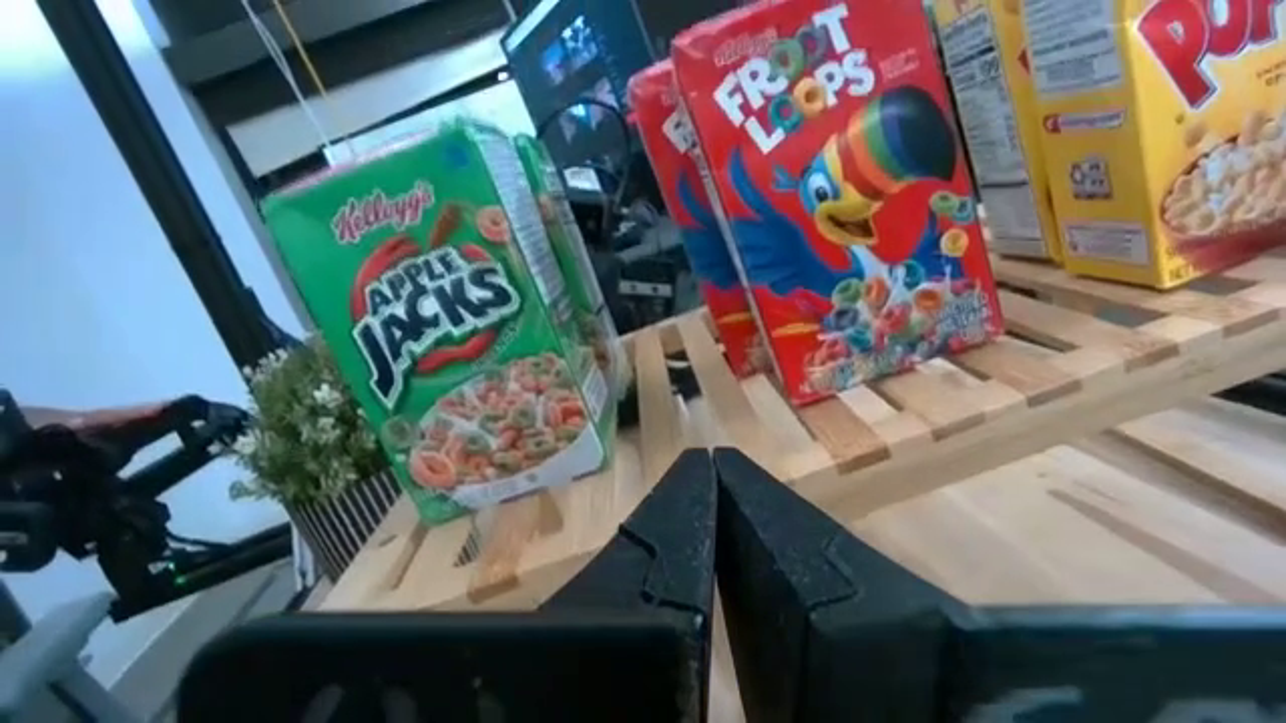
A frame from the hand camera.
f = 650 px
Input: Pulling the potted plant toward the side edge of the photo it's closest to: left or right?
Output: Left
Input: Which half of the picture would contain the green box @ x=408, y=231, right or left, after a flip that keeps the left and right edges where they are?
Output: Left
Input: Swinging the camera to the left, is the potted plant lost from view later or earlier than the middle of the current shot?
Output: Later
